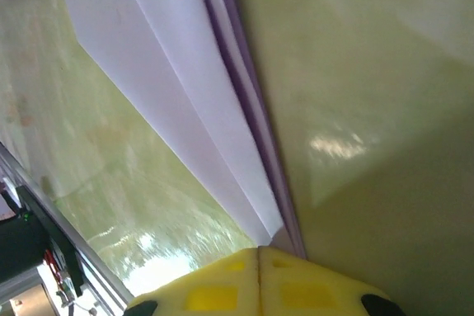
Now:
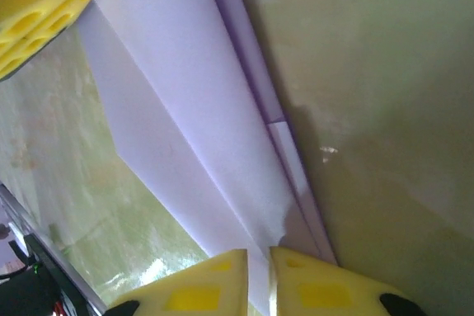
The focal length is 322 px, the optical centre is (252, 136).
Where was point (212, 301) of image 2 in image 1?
on the gripper
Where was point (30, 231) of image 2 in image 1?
[23, 183]
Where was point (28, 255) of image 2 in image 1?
[20, 206]
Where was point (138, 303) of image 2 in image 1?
on the gripper
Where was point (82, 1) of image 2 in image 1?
out of view
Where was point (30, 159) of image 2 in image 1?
[19, 105]
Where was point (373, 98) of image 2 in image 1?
out of view
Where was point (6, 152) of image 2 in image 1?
out of view
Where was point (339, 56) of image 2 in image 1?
out of view
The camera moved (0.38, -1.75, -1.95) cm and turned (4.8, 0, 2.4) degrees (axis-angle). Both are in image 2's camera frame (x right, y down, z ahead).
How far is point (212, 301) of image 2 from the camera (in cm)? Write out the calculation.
Match in image 1: it moves with the camera, so can't triangulate
Depth ~ 7.0 cm
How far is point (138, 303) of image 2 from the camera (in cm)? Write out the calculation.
Match in image 1: it moves with the camera, so can't triangulate
Depth ~ 6.3 cm
